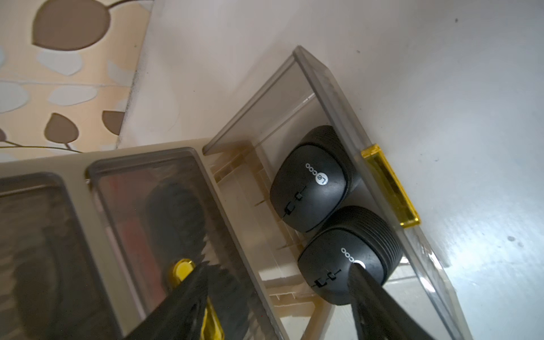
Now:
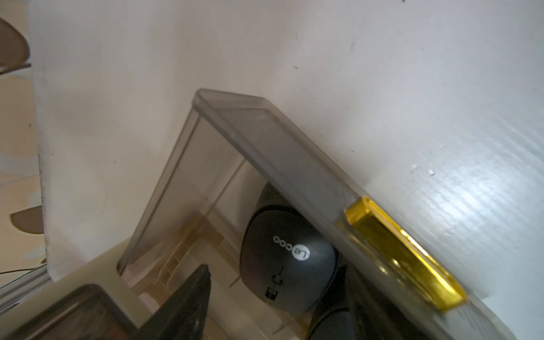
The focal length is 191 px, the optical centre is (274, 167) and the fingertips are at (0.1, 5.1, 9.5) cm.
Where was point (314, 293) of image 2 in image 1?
[320, 215]
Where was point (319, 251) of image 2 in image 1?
[334, 181]
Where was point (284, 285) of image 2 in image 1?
[301, 201]
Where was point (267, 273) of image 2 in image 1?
[292, 190]
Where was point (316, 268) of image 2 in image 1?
[329, 193]
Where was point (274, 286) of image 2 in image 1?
[294, 201]
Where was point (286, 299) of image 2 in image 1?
[298, 215]
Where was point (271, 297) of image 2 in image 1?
[288, 212]
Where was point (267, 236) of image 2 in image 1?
[301, 162]
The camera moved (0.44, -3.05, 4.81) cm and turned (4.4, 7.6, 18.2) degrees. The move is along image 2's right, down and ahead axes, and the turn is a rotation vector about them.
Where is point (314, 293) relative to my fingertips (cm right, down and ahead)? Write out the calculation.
In image 1: (320, 215)
Lens distortion: small
With the camera's turn undone = (320, 215) rotated by (-4.4, -7.6, -18.2) degrees = (310, 216)
Parallax in y = 216 − 293 = -77 px
Pixels from centre = 216 − 167 = 49 px
Depth = (focal length × move down − pixels from centre × move ahead) ÷ parallax = (191 × (-3.05) − 49 × 4.81) ÷ (-77) = (-582.55 − 235.69) ÷ (-77) = -818.24 ÷ (-77) = 10.6 cm
Right of the camera ≈ 2.2 cm
Down from the camera ≈ 6.6 cm
From the fingertips = (right, down, depth) − fingertips = (2.2, 6.6, 10.6) − (0.1, 5.1, 9.5) = (2.1, 1.5, 1.1) cm
If I closed now, would that point be between the fingertips? no
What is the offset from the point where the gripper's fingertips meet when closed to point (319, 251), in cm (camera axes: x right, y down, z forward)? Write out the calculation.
In image 1: (334, 181)
Lens distortion: small
With the camera's turn undone = (334, 181) rotated by (-4.4, -7.6, -18.2) degrees = (311, 180)
Parallax in y = 180 − 251 = -71 px
Pixels from centre = 180 − 167 = 13 px
Depth = (focal length × move down − pixels from centre × move ahead) ÷ parallax = (191 × (-3.05) − 13 × 4.81) ÷ (-71) = (-582.55 − 62.53) ÷ (-71) = -645.08 ÷ (-71) = 9.1 cm
Right of the camera ≈ 2.1 cm
Down from the camera ≈ 3.7 cm
From the fingertips = (right, down, depth) − fingertips = (2.1, 3.7, 9.1) − (0.1, 5.1, 9.5) = (2.0, -1.4, -0.4) cm
If I closed now, would that point be between the fingertips? maybe
